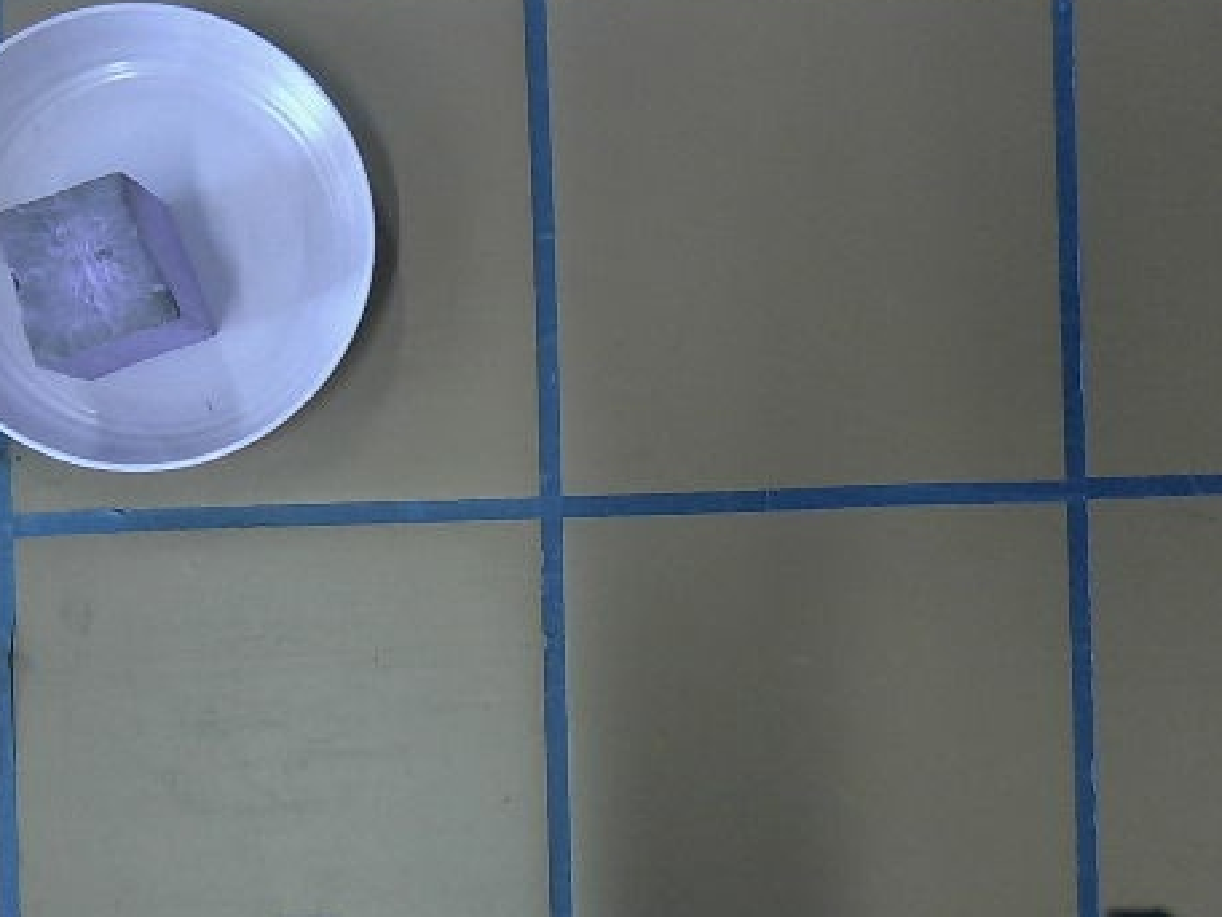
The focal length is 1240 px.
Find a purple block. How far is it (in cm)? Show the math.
Pixel: (105, 280)
Opposite edges: (19, 304), (181, 249)
Apparent size = √((181 − 19)² + (304 − 249)²) = 171 px
True size ≈ 6.8 cm
Distance = focal length × true size ÷ apparent size = 1240 × 6.8 ÷ 171 = 49.3 cm
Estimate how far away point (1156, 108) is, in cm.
57.2
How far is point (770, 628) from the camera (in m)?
0.56
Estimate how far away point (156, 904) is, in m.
0.54
